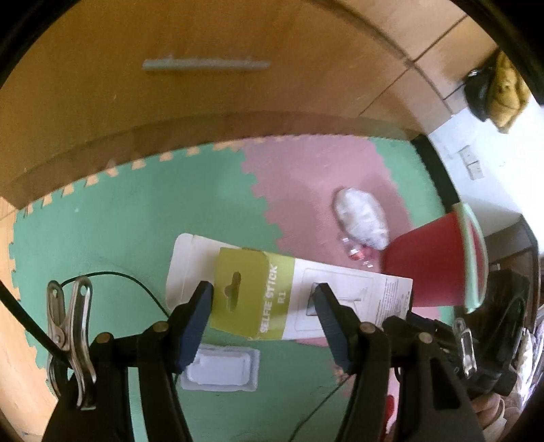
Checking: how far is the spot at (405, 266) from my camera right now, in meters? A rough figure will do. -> I'd say 0.40 m.
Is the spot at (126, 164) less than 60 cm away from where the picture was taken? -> yes
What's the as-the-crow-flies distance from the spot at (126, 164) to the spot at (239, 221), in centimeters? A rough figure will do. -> The distance is about 24 cm.
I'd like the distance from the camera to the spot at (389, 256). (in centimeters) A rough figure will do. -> Close to 46 cm.
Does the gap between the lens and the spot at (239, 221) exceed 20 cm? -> yes
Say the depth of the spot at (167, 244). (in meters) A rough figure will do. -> 0.31 m from the camera.
